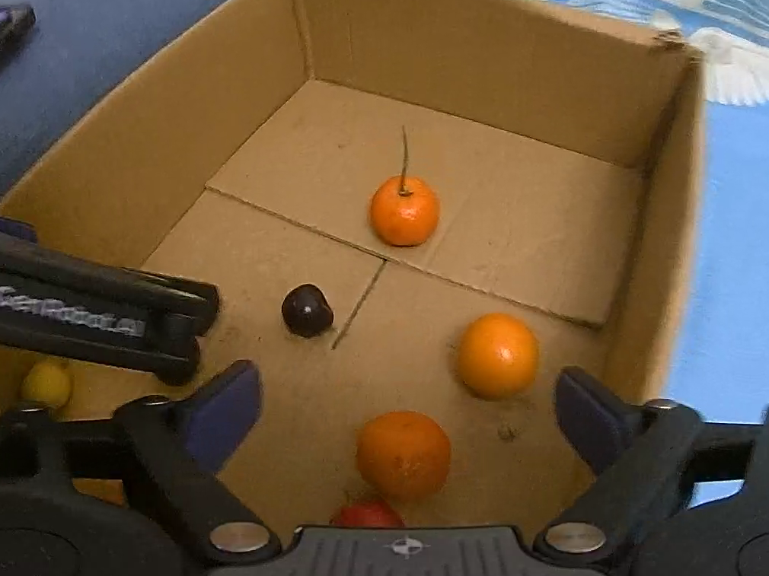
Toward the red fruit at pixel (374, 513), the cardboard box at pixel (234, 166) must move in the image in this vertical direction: down.
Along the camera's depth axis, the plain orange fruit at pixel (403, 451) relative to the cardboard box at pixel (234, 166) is closer.
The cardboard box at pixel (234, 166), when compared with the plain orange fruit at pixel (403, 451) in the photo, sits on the left.
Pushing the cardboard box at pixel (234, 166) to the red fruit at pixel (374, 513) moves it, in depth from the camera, closer
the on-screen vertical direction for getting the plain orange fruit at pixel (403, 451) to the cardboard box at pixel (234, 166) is up
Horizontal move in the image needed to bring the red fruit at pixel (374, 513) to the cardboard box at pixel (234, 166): left.
